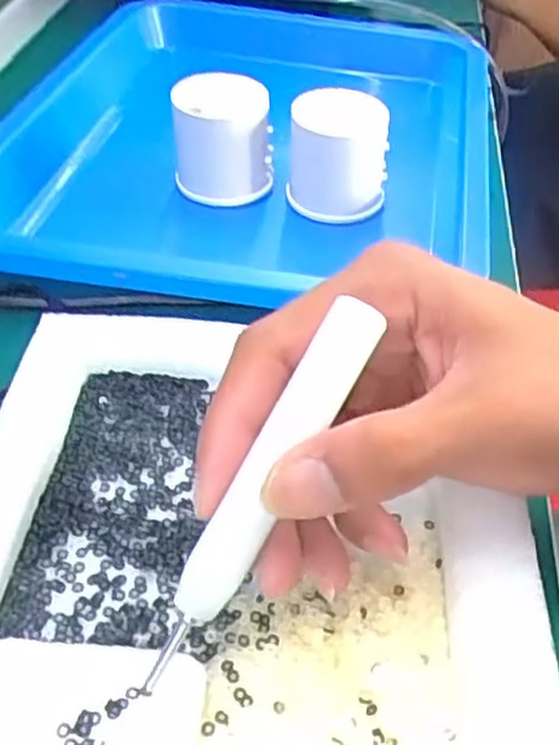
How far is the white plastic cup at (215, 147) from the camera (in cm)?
41.6
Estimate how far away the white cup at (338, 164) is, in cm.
41.0
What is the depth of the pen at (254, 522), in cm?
20.7
